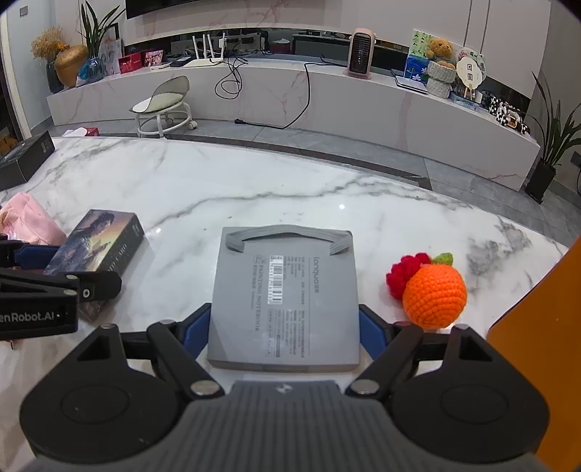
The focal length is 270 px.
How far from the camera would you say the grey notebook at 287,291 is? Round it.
13 centimeters.

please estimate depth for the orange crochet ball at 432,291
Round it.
14 centimeters.

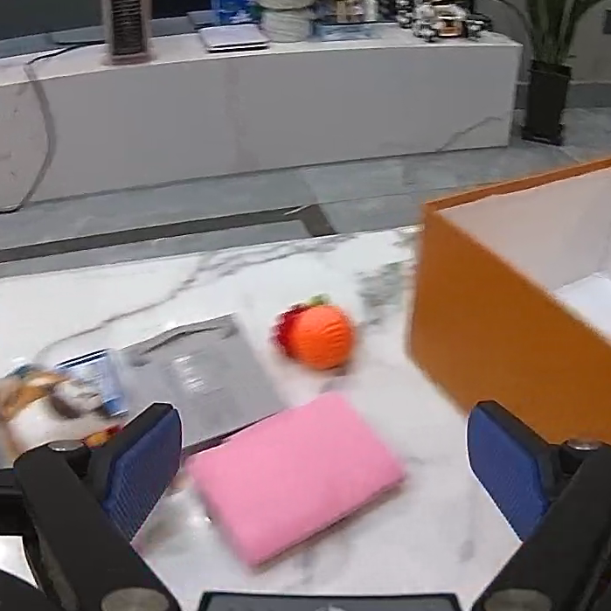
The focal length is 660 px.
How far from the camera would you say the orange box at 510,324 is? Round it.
34 centimeters.

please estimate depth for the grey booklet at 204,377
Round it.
39 centimeters.

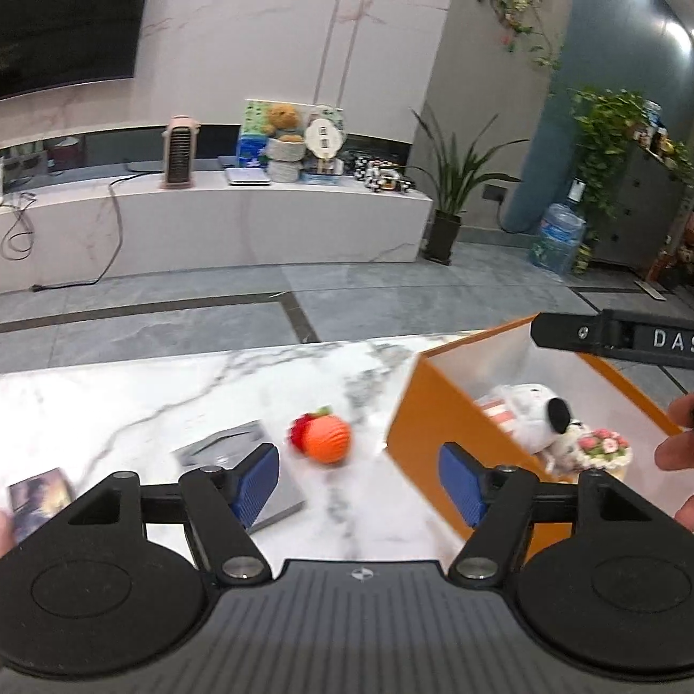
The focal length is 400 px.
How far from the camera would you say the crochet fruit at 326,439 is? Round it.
33 centimeters.

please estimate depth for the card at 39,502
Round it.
22 centimeters.

